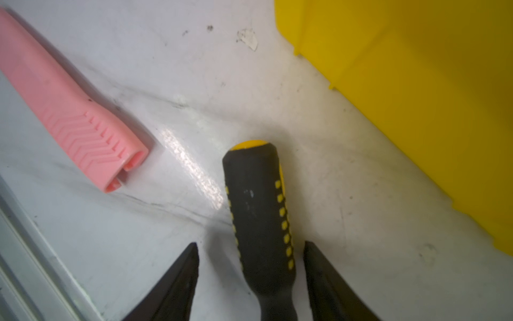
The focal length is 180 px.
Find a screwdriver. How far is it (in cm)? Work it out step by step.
Pixel: (253, 176)
Opposite edges: (235, 237), (289, 227)
Size in the image = sqrt((289 - 235)**2 + (237 - 227)**2) = 55 px
Physical size ~ 2.4 cm
Distance from the camera = focal length * physical size / size in the image = 180 * 2.4 / 55 = 7.9 cm
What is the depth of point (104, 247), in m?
0.110
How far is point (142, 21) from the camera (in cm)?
10.3
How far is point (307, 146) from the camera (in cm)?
9.3
